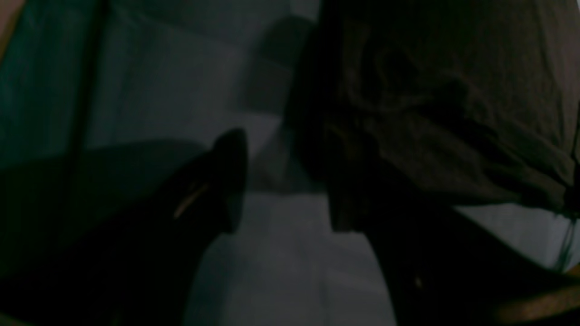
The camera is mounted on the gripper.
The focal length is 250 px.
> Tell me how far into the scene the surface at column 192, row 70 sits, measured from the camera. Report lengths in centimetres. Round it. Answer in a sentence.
In this image, the depth of the surface at column 192, row 70 is roughly 12 centimetres.
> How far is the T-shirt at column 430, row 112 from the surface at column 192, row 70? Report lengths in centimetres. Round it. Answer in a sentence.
The surface at column 192, row 70 lies at a distance from the T-shirt at column 430, row 112 of about 17 centimetres.
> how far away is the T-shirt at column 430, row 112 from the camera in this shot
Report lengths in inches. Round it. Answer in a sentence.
Measured from the camera, the T-shirt at column 430, row 112 is 7 inches away.
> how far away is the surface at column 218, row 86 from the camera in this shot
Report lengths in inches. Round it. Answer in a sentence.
Seen from the camera, the surface at column 218, row 86 lies at a depth of 5 inches.
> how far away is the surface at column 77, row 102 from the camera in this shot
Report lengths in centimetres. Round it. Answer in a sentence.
The camera is separated from the surface at column 77, row 102 by 10 centimetres.
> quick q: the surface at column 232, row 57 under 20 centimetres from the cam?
Yes
